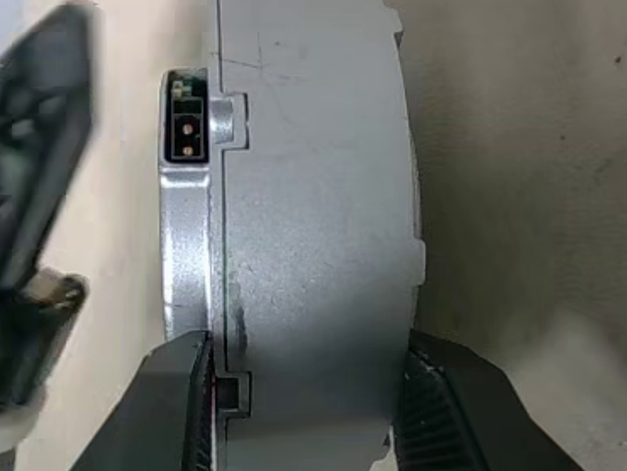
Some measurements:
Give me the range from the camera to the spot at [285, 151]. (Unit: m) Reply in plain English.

The camera sees the spot at [285, 151] at a depth of 0.09 m.

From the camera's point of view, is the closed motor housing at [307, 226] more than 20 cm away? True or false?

False.

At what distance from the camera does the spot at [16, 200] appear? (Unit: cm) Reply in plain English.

The range from the camera to the spot at [16, 200] is 14 cm.

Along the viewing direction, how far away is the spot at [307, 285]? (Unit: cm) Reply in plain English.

Relative to the camera, the spot at [307, 285] sits at a depth of 9 cm.

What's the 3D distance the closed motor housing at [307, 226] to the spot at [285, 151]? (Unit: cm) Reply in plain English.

The real-world distance between the closed motor housing at [307, 226] and the spot at [285, 151] is approximately 1 cm.

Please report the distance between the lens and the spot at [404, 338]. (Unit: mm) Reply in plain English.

From where the picture was taken, the spot at [404, 338] is about 89 mm away.

